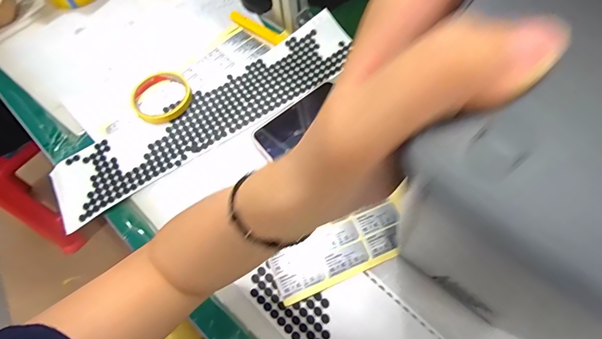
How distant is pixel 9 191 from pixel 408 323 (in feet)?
3.79

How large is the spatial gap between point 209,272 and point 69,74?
476 millimetres

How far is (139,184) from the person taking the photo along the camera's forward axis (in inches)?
18.79

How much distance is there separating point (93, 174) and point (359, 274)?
38.3cm

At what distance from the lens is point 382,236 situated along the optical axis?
1.350ft

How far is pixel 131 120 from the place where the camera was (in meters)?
0.53

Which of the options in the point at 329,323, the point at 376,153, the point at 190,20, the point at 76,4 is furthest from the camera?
the point at 76,4

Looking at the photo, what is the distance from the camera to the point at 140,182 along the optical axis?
1.566 feet

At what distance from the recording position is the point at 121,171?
49.0 cm

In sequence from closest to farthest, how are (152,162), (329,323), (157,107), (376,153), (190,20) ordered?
1. (376,153)
2. (329,323)
3. (152,162)
4. (157,107)
5. (190,20)

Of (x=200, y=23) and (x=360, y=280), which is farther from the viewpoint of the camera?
(x=200, y=23)

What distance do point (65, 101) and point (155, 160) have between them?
193 millimetres

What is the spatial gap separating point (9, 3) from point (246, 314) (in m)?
0.68

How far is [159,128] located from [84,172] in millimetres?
117

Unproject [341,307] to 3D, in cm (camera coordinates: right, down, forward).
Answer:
(4.5, 15.2, 38.7)

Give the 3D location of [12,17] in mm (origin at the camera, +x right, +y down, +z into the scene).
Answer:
(-536, -282, 660)

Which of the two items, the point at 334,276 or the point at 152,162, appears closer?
the point at 334,276

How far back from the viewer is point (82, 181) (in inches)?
19.24

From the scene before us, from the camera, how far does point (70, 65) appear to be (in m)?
0.57

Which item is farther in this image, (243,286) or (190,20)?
(190,20)

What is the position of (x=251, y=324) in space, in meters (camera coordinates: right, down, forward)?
(-0.054, 0.170, 0.386)

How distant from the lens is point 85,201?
474 mm

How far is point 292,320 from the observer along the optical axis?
1.255ft
